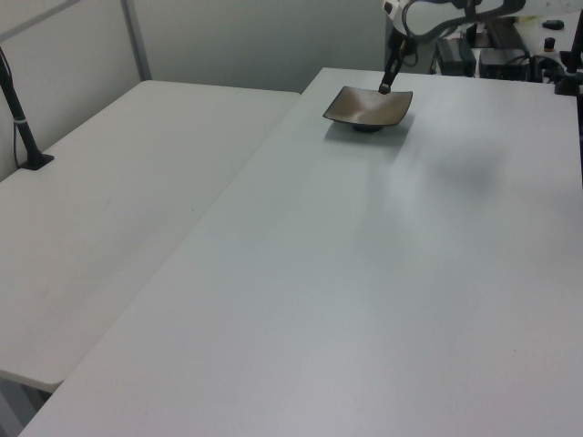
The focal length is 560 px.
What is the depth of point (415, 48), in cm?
133.8
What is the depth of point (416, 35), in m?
1.168
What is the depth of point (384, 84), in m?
1.423
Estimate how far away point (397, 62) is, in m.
1.357
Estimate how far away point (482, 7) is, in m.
1.053
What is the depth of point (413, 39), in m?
1.315
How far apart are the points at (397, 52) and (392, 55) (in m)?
0.035
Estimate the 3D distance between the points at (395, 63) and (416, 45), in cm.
6.2
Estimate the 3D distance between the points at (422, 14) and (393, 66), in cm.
22.7
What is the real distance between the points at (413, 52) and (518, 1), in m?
0.353
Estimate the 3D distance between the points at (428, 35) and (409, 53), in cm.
19.1
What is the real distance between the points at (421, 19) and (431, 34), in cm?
3.6
